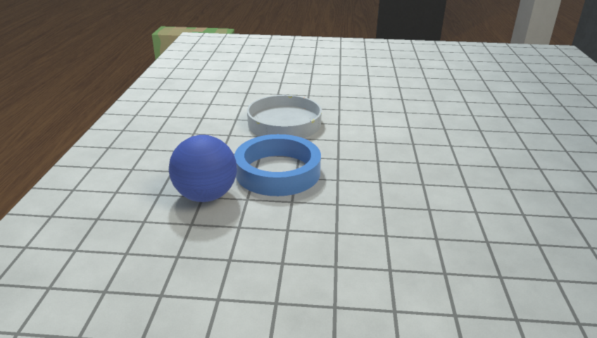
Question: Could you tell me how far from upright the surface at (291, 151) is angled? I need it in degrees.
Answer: 0

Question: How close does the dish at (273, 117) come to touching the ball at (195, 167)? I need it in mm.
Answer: 110

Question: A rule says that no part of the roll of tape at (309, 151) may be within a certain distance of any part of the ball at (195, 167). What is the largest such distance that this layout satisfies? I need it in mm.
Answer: 8

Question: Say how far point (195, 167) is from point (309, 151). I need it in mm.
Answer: 148

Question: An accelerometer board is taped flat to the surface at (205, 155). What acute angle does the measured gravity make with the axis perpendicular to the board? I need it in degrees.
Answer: 38

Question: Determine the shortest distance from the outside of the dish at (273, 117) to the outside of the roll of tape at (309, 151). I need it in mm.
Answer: 28

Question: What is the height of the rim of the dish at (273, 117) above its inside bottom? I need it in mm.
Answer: 16

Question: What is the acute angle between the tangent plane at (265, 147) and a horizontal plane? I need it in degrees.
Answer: 90

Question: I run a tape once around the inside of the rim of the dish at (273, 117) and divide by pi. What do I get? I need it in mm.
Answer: 96

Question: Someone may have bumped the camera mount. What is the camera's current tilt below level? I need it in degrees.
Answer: 31

